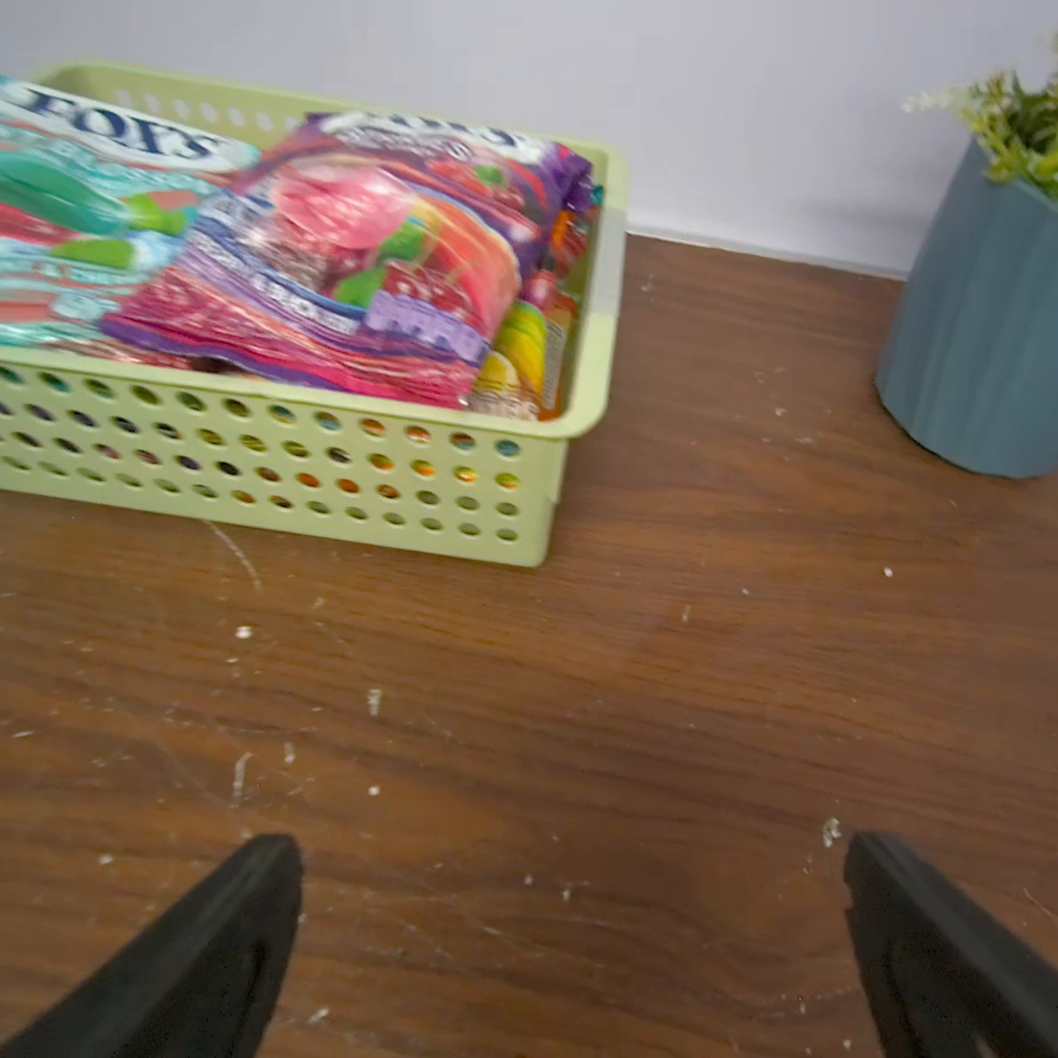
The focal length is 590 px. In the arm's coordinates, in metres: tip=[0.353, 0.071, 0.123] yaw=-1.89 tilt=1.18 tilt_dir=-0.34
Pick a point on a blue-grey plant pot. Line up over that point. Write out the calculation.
Blue-grey plant pot: pixel (1054, 321)
Going straight down, the gripper lands at: (519, 971)
Offset right in the image ≈ 0.213 m
Offset up in the image ≈ 0.201 m
Image right, in the arm's axes = (cos(yaw), sin(yaw)) = (cos(-1.89), sin(-1.89)) = (-0.314, -0.949)
Image up, in the arm's axes = (-sin(yaw), cos(yaw)) = (0.949, -0.314)
Move = offset right · image right + offset up · image up = 0.213 · (-0.314, -0.949) + 0.201 · (0.949, -0.314) = (0.124, -0.265) m
Target = tip + move = (0.353, 0.071) + (0.124, -0.265) = (0.477, -0.194) m
Length of the move = √(0.124² + (-0.265)²) = 0.293 m
Lined up before the move (within 0.02 m)? 0.293 ≥ 0.02, so no
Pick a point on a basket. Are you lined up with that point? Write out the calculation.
Basket: pixel (3, 416)
Going straight down, the gripper lands at: (519, 971)
Offset right in the image ≈ -0.197 m
Offset up in the image ≈ 0.148 m
Image right, in the arm's axes = (cos(yaw), sin(yaw)) = (cos(-1.89), sin(-1.89)) = (-0.314, -0.949)
Image up, in the arm's axes = (-sin(yaw), cos(yaw)) = (0.949, -0.314)
Move = offset right · image right + offset up · image up = -0.197 · (-0.314, -0.949) + 0.148 · (0.949, -0.314) = (0.202, 0.140) m
Target = tip + move = (0.353, 0.071) + (0.202, 0.140) = (0.555, 0.211) m
Length of the move = √(0.202² + 0.140²) = 0.246 m
Lined up (within 0.02 m)? 0.246 ≥ 0.02, so no
